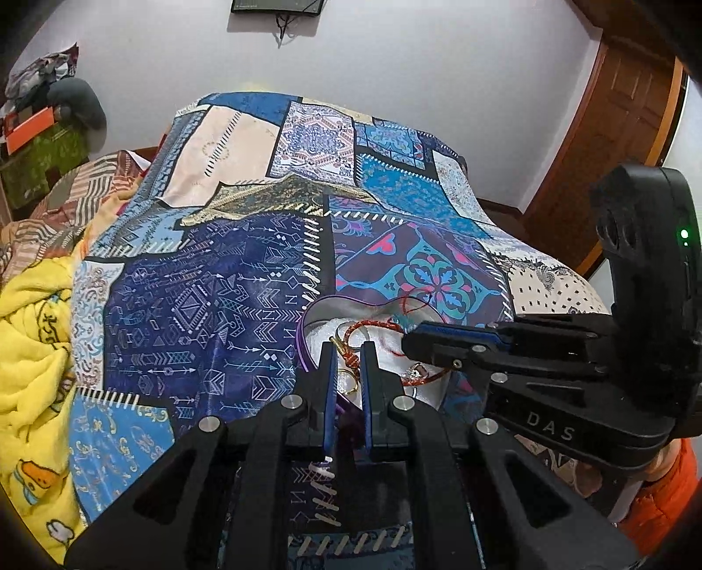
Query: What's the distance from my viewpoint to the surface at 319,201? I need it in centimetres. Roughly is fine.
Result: about 28 cm
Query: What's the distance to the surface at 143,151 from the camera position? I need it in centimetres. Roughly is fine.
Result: about 56 cm
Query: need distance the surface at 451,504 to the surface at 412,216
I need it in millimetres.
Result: about 321 mm
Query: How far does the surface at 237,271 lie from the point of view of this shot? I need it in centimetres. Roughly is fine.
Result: about 19 cm
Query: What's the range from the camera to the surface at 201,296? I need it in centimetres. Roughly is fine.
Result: about 17 cm
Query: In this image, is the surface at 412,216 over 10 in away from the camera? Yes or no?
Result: yes
